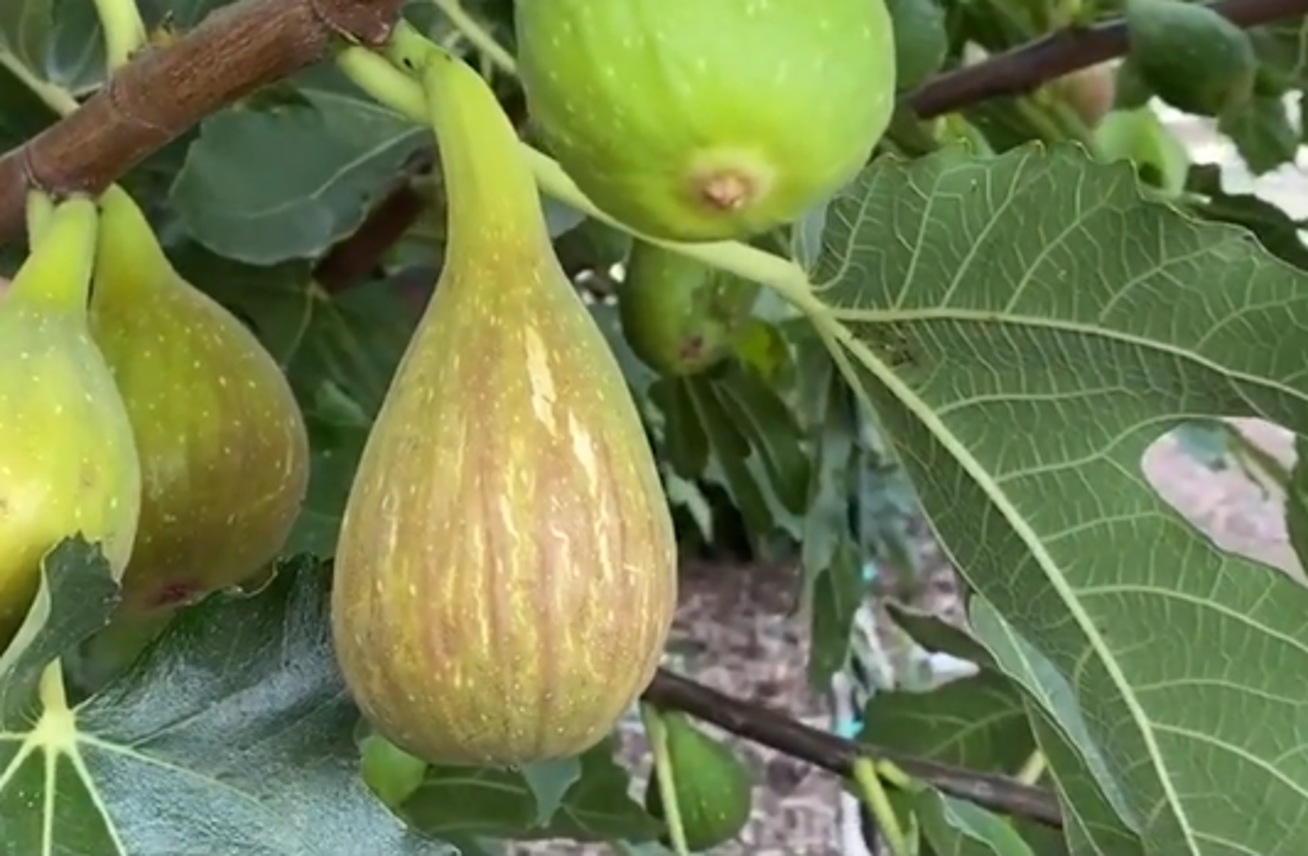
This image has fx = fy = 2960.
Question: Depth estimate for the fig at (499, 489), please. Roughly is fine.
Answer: 0.34 metres

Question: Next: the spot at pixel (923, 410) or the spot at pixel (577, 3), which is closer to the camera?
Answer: the spot at pixel (577, 3)

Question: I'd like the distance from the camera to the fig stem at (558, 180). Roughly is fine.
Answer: 0.39 metres

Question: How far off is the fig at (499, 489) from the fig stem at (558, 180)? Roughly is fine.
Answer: 0.06 metres

